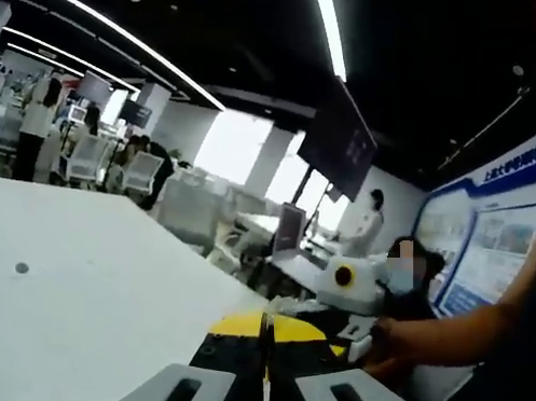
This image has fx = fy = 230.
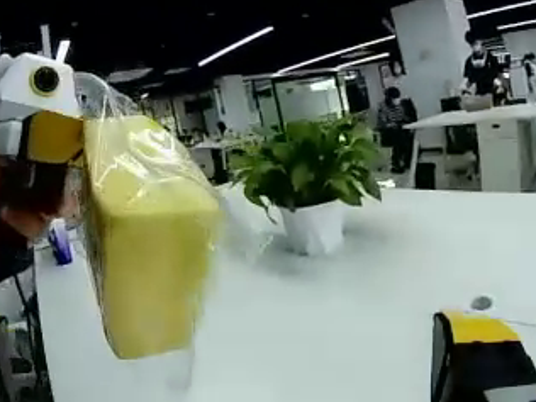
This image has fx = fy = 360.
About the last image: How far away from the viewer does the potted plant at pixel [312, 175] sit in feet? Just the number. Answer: 2.5
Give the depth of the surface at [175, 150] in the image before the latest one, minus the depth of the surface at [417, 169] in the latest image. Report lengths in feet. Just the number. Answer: 2.0
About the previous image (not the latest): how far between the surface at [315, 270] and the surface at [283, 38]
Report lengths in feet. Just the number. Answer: 9.0
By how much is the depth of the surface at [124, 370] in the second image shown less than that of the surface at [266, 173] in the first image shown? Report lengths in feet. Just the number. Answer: 14.4
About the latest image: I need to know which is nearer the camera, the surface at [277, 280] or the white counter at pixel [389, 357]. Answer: white counter at pixel [389, 357]
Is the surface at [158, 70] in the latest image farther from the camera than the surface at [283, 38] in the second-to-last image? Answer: yes
